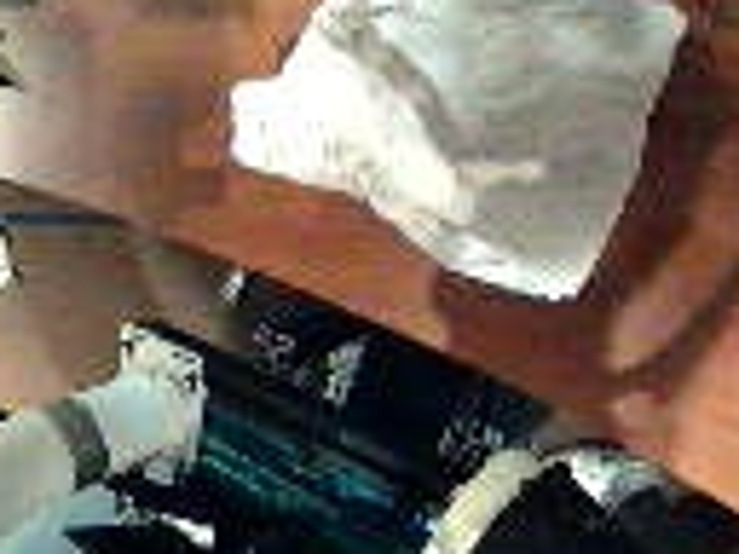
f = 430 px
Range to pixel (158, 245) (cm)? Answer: 127.5
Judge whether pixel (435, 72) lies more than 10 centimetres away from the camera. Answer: Yes
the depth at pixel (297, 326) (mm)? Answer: 503
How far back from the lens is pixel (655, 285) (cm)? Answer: 27.4
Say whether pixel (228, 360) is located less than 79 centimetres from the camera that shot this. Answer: Yes
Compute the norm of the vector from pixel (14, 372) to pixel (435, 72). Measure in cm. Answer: 230.4
